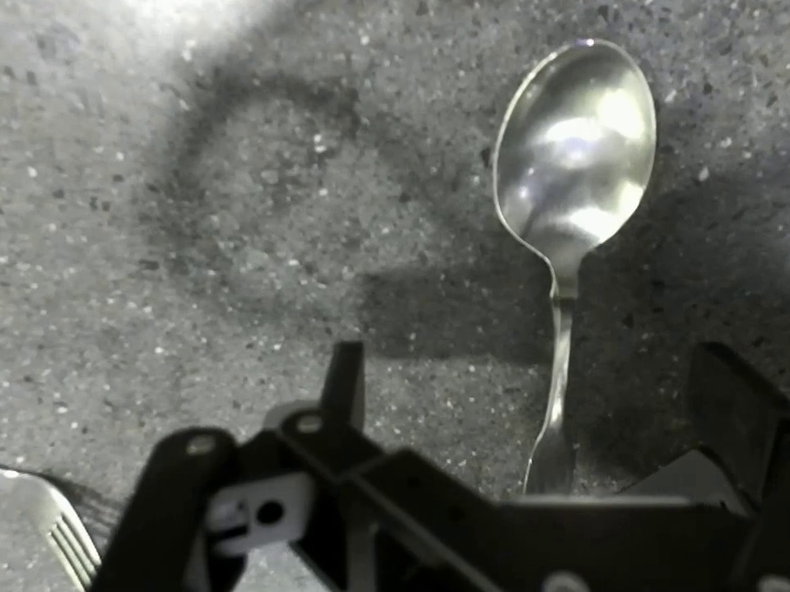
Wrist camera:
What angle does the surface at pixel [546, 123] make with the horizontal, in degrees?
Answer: around 30°
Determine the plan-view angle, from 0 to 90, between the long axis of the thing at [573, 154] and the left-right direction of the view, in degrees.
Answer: around 90°
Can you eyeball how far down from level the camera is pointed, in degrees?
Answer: around 61°
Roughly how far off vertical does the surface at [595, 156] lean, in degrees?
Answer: around 84°
